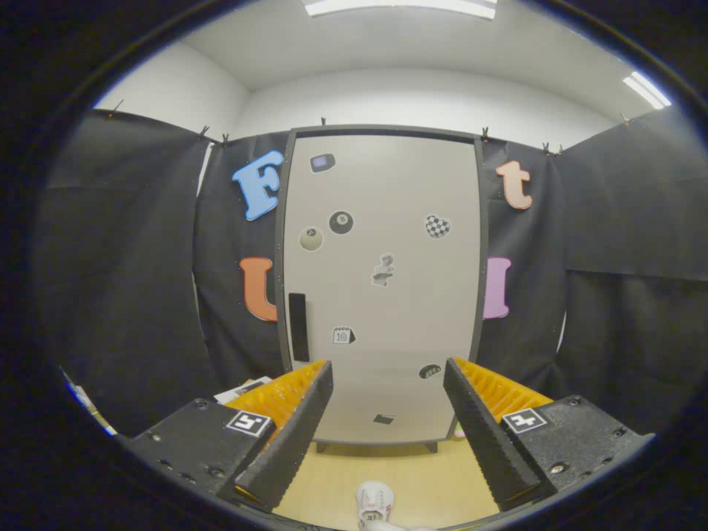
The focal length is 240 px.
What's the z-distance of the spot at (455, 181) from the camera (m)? ~0.398 m
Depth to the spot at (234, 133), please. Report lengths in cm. ~116.5 cm
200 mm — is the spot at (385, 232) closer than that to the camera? no
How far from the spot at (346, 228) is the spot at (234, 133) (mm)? ~1381 mm
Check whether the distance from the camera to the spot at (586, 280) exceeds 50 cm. yes
